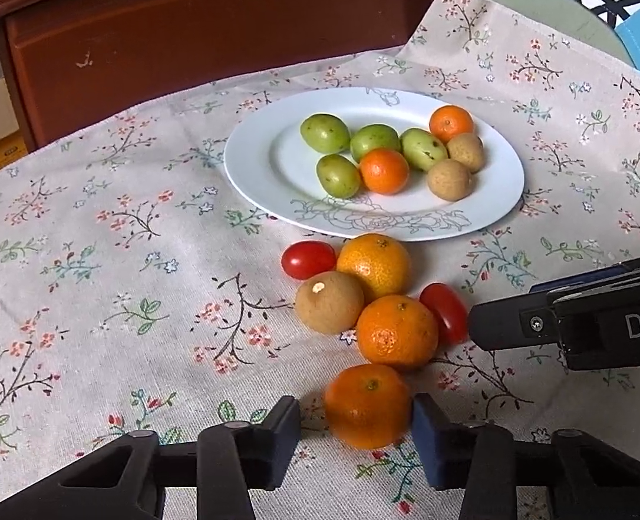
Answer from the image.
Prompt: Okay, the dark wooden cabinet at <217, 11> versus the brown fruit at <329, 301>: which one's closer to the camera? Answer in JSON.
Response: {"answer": "brown fruit"}

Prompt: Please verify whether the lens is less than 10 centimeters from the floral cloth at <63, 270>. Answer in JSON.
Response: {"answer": false}

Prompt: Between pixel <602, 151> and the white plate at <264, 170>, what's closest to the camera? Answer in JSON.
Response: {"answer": "white plate at <264, 170>"}

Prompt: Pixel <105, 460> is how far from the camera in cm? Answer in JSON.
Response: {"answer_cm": 8.2}

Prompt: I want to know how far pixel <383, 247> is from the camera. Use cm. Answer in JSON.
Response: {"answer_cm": 20.0}

